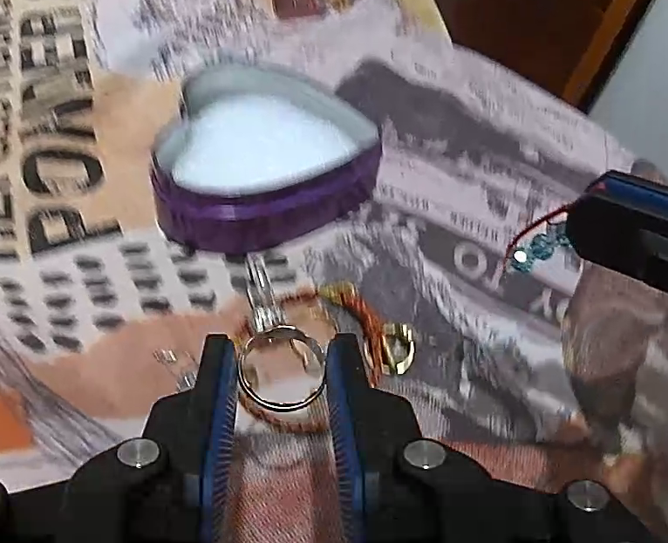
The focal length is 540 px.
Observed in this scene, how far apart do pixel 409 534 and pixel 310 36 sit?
0.336 m

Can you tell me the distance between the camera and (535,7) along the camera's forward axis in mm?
1816

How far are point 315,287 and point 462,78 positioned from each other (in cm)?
20.0

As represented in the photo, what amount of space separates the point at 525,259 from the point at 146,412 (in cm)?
13.1

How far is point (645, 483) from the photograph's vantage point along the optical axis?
0.578 ft

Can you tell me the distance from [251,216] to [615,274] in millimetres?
177

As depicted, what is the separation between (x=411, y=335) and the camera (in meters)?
0.210

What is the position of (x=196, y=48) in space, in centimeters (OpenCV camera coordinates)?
(-8.6, -14.2, 31.3)

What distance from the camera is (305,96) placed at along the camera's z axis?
0.253 metres

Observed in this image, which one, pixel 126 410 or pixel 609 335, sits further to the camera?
pixel 609 335

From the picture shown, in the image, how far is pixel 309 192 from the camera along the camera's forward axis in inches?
8.37

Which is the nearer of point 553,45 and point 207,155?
point 207,155

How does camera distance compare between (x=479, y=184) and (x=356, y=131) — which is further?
(x=479, y=184)

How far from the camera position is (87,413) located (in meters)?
0.154

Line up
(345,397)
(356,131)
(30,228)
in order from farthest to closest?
(356,131), (30,228), (345,397)

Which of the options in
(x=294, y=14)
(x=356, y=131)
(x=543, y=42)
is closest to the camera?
(x=356, y=131)

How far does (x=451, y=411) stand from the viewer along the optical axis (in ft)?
0.636

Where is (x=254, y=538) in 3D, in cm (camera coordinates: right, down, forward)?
(-2.2, 8.2, 14.8)

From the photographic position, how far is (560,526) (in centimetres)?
6.9

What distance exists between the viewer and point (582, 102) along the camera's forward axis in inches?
47.60

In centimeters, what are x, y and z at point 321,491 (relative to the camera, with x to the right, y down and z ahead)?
(-0.3, 7.2, 16.6)

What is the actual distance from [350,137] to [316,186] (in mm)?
38

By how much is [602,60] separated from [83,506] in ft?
4.401
